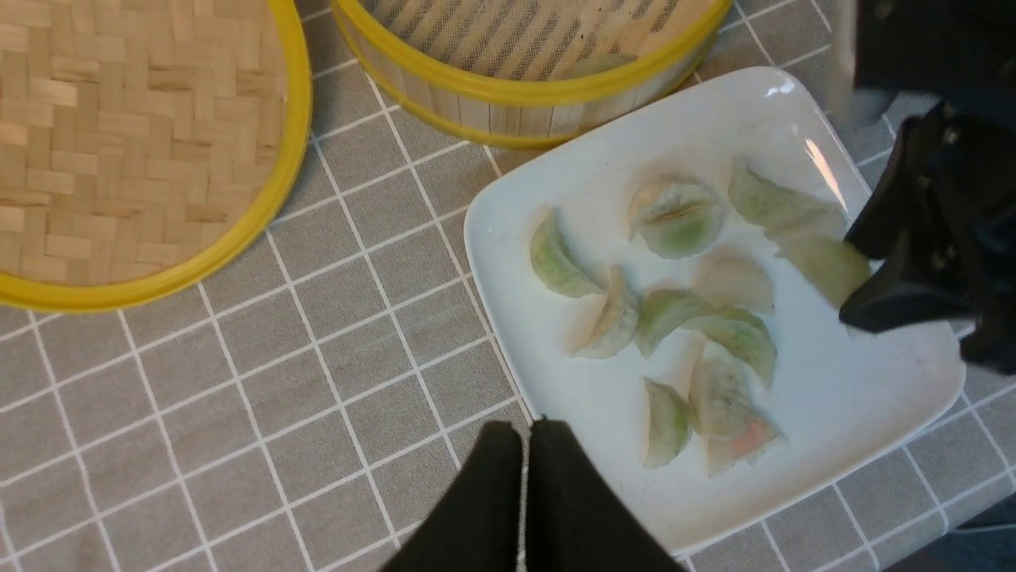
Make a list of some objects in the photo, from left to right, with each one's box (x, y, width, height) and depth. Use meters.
round bamboo steamer basket: [0, 0, 311, 311], 0.426 m
round bamboo steamer basket: [332, 0, 399, 149], 0.424 m
white rectangular plate: [465, 68, 500, 487], 0.412 m

